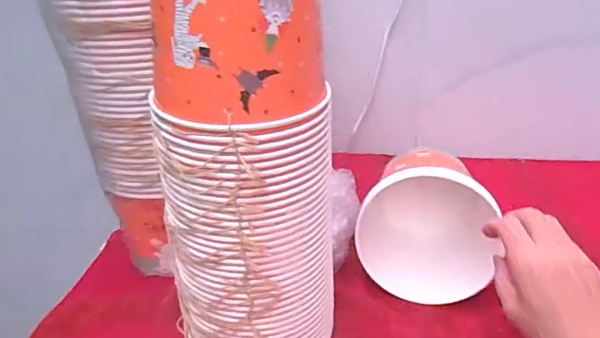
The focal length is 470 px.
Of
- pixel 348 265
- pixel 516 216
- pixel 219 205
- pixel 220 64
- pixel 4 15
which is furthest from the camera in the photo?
pixel 4 15

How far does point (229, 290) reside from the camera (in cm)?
42.5

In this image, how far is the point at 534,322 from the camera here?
14.79 inches

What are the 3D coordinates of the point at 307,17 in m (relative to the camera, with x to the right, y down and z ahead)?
(0.005, -0.116, 0.351)

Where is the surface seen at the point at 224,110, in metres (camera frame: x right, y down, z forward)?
(-0.057, -0.044, 0.347)

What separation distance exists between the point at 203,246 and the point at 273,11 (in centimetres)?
20.9

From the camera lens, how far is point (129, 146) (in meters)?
0.533

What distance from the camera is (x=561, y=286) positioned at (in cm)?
37.0

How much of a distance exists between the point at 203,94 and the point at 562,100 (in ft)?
2.496

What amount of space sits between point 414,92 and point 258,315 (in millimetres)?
594

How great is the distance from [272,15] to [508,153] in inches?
30.00

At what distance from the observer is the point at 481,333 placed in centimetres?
51.7

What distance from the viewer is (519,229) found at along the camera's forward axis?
0.409m

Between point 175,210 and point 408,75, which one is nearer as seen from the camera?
point 175,210

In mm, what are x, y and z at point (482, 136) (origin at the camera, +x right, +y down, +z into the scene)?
(355, -64, 922)

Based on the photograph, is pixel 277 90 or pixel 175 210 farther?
pixel 175 210

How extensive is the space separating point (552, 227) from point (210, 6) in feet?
1.111

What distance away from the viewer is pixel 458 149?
931 millimetres

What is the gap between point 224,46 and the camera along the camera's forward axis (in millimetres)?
329

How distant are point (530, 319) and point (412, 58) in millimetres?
584

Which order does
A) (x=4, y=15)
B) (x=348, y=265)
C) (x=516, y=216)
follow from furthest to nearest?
(x=4, y=15), (x=348, y=265), (x=516, y=216)

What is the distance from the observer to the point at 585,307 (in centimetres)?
36.4

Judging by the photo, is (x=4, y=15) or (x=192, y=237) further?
(x=4, y=15)
